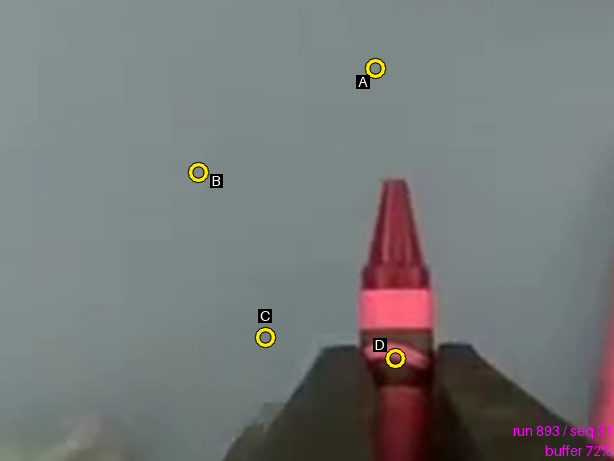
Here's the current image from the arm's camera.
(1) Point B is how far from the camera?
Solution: 20.8 cm
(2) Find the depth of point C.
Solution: 21.0 cm
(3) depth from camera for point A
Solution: 20.2 cm
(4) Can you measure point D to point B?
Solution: 11.5 cm
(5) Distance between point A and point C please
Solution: 6.4 cm
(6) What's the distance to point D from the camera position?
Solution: 10.2 cm
